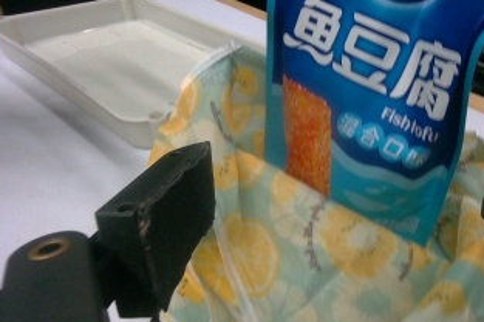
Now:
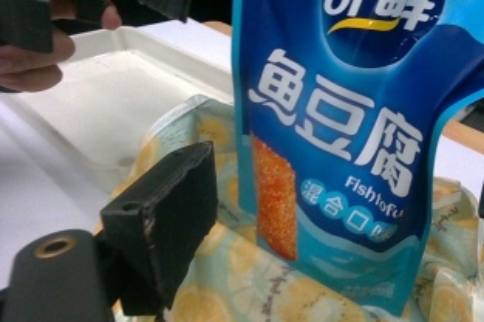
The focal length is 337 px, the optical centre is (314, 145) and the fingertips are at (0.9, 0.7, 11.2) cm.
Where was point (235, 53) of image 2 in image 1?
[271, 0]
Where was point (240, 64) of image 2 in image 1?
[275, 11]
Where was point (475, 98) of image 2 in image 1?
out of view
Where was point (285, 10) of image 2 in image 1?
out of view
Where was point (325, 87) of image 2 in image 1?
[363, 24]
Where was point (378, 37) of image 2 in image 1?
out of view
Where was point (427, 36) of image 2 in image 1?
out of view
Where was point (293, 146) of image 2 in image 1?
[328, 84]
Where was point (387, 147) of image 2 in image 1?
[423, 76]
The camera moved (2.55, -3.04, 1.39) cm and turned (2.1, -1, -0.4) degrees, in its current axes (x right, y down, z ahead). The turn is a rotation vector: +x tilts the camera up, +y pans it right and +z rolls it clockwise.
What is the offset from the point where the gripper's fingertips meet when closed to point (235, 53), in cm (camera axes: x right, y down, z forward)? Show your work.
Same point in image 1: (271, 0)
Lens distortion: small
Without the rotation = (271, 0) rotated by (-2.1, 1, 0.4) degrees = (279, 14)
Shift in x = 279 - 235 = 44 px
Pixels from centre = 279 - 314 = -35 px
Depth = (focal length * move right - pixels from centre * move ahead) / shift = (337 * 2.55 - (-35) * 1.39) / 44 = (859.35 - (-48.65)) / 44 = 908 / 44 = 20.6 cm
Right of the camera = (x - centre x) * depth / focal length = (235 - 314) * 20.6 / 337 = -4.8 cm
Down from the camera = (y - centre y) * depth / focal length = (53 - 145) * 20.6 / 337 = -5.6 cm
From the fingertips = (right, down, depth) - fingertips = (-4.8, -5.6, 20.6) - (0.9, 0.7, 11.2) = (-5.7, -6.3, 9.4) cm
If I closed now, would that point be between the fingertips? no
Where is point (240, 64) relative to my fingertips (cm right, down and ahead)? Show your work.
Same point in image 1: (275, 11)
Lens distortion: small
Without the rotation = (275, 11) rotated by (-2.1, 1, 0.4) degrees = (282, 25)
Shift in x = 282 - 240 = 42 px
Pixels from centre = 282 - 314 = -32 px
Depth = (focal length * move right - pixels from centre * move ahead) / shift = (337 * 2.55 - (-32) * 1.39) / 42 = (859.35 - (-44.48)) / 42 = 903.83 / 42 = 21.5 cm
Right of the camera = (x - centre x) * depth / focal length = (240 - 314) * 21.5 / 337 = -4.7 cm
Down from the camera = (y - centre y) * depth / focal length = (64 - 145) * 21.5 / 337 = -5.2 cm
From the fingertips = (right, down, depth) - fingertips = (-4.7, -5.2, 21.5) - (0.9, 0.7, 11.2) = (-5.6, -5.9, 10.3) cm
If I closed now, would that point be between the fingertips? no
